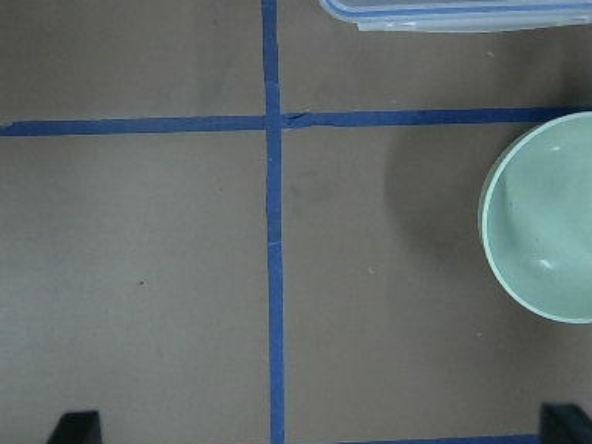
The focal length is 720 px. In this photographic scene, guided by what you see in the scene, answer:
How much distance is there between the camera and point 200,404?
20.43 inches

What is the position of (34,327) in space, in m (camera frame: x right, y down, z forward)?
(-0.180, 0.073, 0.497)

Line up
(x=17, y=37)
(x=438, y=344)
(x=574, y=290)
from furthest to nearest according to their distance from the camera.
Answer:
1. (x=438, y=344)
2. (x=574, y=290)
3. (x=17, y=37)

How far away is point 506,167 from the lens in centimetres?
49.3

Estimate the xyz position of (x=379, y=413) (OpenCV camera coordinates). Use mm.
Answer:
(59, 137, 532)

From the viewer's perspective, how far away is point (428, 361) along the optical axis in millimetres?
527

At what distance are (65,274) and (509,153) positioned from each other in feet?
0.99

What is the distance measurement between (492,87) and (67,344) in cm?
34.1

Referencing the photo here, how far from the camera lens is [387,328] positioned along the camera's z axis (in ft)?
1.70

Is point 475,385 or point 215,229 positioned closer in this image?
point 215,229

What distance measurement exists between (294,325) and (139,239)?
0.12m

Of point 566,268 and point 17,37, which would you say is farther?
point 566,268

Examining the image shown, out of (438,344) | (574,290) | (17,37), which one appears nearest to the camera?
(17,37)

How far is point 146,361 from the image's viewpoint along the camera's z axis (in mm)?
509

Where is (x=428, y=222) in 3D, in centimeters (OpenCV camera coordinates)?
(9.2, 0.0, 50.5)

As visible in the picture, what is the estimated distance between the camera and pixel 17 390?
505mm

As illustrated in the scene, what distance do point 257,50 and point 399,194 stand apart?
0.14 metres

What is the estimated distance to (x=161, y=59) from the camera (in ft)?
1.52

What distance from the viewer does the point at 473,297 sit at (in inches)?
20.47

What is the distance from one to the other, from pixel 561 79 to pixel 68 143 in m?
0.34

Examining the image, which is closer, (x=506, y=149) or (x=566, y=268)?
(x=506, y=149)

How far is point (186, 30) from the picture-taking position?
0.46 meters

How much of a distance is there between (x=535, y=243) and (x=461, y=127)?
0.314ft
